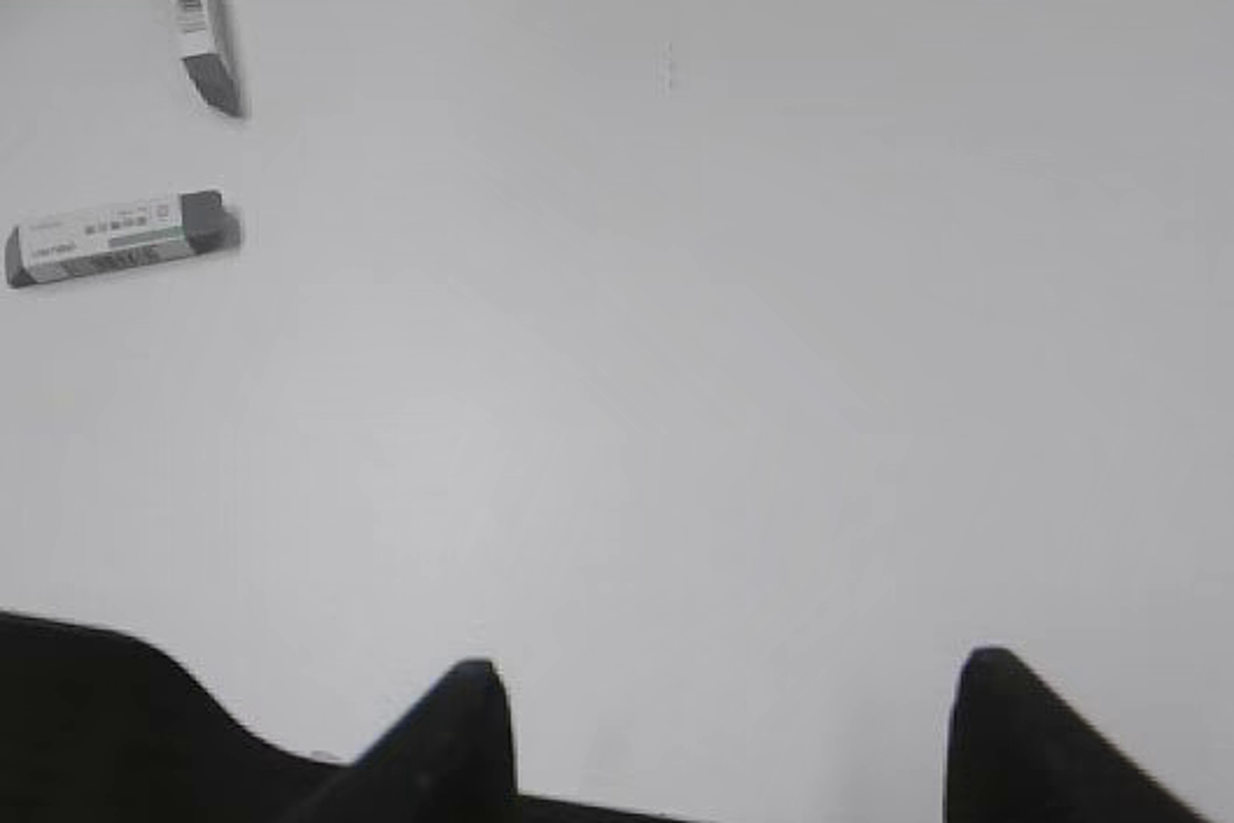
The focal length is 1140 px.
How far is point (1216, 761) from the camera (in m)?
0.311
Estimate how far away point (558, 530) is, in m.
0.321
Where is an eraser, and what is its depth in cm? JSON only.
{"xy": [117, 236], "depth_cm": 33.1}
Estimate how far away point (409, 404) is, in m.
0.330
